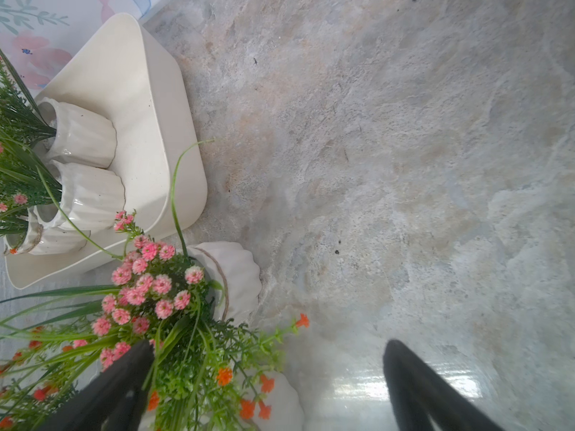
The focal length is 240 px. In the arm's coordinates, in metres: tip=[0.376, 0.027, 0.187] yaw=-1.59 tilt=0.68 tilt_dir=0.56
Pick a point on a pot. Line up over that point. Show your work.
Pot: pixel (84, 142)
Spot straight below the gripper: (342, 281)
Offset right in the image ≈ -0.357 m
Offset up in the image ≈ 0.171 m
Image right, in the arm's axes = (cos(yaw), sin(yaw)) = (cos(-1.59), sin(-1.59)) = (-0.019, -1.000)
Image up, in the arm's axes = (-sin(yaw), cos(yaw)) = (1.000, -0.019)
Move = offset right × image right + offset up × image up = -0.357 × (-0.019, -1.000) + 0.171 × (1.000, -0.019) = (0.178, 0.354) m
Goal = tip + move = (0.376, 0.027) + (0.178, 0.354) = (0.554, 0.381) m
Distance to move = √(0.178² + 0.354²) = 0.396 m
Lined up to begin with (within 0.02 m)? 0.396 ≥ 0.02, so no
